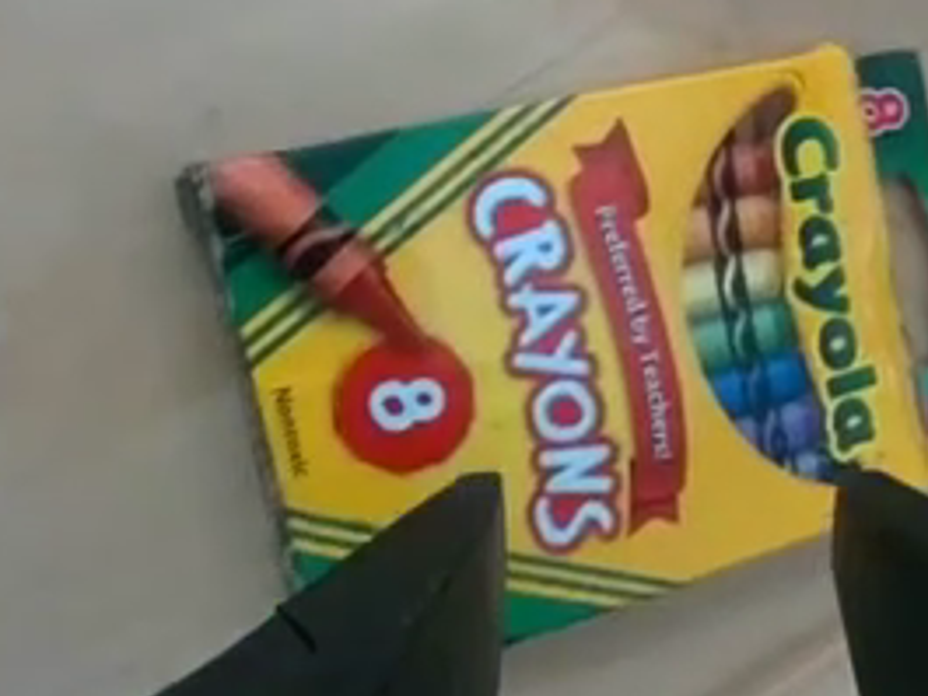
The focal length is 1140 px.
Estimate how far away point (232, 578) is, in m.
0.15
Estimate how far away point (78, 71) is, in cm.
14.0
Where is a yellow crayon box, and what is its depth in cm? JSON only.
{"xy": [586, 341], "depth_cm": 15.4}
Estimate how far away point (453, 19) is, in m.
0.16
